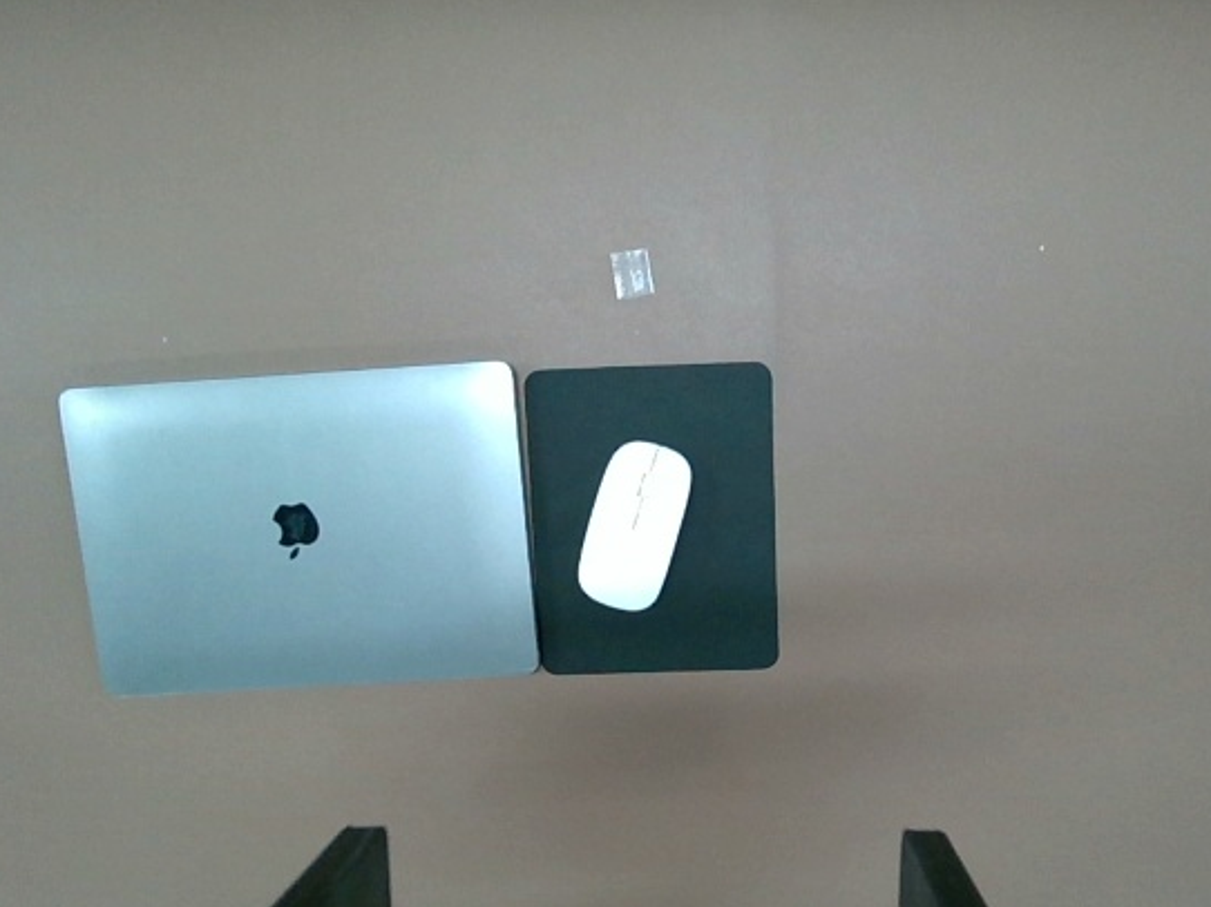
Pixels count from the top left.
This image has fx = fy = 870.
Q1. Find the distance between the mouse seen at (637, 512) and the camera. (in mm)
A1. 561 mm

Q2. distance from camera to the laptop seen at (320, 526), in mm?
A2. 576 mm

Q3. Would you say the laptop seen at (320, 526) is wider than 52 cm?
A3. no

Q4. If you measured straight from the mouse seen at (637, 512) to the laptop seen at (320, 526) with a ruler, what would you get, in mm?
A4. 214 mm

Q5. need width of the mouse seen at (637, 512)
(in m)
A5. 0.060 m

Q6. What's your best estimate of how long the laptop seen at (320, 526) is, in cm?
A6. 30.5 cm

